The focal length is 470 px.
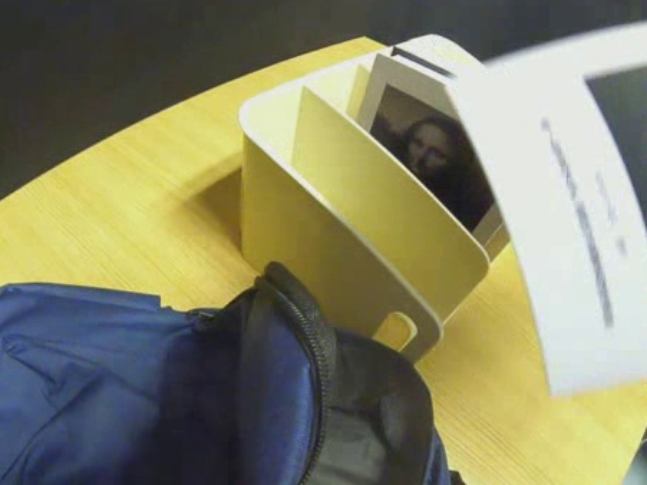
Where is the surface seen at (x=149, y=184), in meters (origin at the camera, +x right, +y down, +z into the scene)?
(-0.199, -0.083, 0.508)

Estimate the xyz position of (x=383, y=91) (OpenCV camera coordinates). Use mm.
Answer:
(55, -149, 376)

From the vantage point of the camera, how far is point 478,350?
450 millimetres

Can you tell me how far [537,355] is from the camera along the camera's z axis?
1.507 feet

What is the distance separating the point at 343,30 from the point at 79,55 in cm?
53.8

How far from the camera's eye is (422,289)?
1.449 feet

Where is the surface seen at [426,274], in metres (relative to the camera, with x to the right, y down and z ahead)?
(0.098, 0.032, 0.426)

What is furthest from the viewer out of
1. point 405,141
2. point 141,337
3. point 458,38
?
point 458,38

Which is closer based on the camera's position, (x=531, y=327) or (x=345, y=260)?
(x=345, y=260)

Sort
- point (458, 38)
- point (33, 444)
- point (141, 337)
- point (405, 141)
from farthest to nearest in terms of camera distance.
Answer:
point (458, 38), point (405, 141), point (141, 337), point (33, 444)

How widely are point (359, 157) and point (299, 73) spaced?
397 millimetres

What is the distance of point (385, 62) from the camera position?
1.171ft

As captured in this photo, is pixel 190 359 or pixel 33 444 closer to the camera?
pixel 33 444

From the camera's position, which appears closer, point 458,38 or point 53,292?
point 53,292

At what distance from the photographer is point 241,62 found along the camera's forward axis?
2.103 feet

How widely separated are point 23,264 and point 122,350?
8.82 inches

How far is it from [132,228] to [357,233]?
0.268m

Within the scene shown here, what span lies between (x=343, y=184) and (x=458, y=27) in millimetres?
800

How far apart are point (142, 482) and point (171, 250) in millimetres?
280

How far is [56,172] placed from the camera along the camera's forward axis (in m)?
0.493

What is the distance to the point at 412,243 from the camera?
0.419 metres

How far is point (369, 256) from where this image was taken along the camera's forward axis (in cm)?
32.8

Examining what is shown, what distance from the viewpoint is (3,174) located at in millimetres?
420
